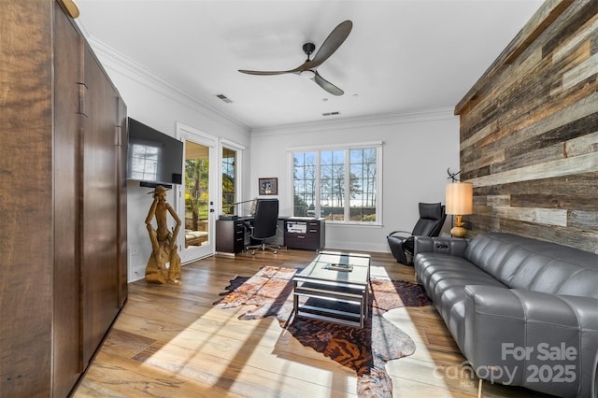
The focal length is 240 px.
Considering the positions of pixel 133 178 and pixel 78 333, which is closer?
pixel 78 333

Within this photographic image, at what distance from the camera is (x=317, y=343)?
6.03ft

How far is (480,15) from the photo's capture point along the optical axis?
2221 millimetres

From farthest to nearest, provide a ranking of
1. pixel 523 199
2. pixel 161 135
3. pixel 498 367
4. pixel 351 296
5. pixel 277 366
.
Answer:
pixel 161 135 → pixel 523 199 → pixel 351 296 → pixel 277 366 → pixel 498 367

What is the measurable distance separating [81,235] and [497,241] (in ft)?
11.4

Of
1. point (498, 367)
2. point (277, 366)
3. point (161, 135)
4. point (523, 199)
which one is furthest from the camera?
point (161, 135)

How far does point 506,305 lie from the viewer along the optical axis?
121 centimetres

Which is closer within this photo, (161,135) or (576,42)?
(576,42)

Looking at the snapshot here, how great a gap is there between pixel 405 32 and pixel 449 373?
2972 millimetres

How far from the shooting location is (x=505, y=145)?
2.76 meters

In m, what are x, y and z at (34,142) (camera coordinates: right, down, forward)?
(-1.21, -0.26, 1.09)

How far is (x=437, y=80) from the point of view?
351 centimetres

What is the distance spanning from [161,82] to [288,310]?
359 cm

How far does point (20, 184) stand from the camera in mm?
1061

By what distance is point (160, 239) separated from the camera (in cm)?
318

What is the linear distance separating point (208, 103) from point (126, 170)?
2374 mm

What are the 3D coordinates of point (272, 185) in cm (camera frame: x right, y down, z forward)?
(-65, -33, 584)

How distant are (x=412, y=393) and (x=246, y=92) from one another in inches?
161

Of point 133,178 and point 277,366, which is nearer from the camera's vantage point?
point 277,366

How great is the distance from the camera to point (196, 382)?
1.44m

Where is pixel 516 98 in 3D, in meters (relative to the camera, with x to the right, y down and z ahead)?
(2.35, -1.08, 2.57)

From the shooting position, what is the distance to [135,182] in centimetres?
318

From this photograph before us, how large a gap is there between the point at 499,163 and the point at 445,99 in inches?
73.0
